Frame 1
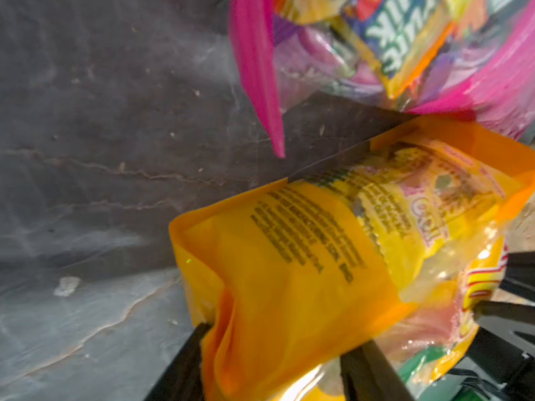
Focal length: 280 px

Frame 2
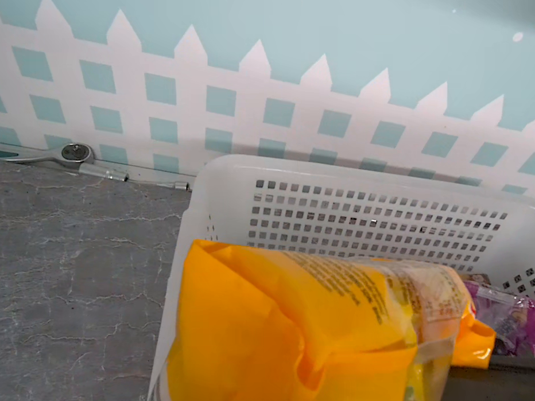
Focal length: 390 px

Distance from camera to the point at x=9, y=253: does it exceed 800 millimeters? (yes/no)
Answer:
no
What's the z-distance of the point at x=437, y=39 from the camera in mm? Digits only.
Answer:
341
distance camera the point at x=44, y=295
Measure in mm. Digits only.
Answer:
348
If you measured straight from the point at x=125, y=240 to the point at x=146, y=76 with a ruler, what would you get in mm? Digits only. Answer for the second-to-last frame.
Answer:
52
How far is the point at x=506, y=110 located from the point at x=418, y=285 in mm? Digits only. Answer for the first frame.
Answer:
97
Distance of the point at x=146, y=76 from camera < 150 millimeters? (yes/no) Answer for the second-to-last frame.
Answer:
yes
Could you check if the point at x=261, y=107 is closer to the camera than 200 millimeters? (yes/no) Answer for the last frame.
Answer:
no
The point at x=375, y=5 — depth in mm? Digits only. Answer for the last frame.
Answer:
326
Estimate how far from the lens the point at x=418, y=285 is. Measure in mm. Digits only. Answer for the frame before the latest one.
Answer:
96
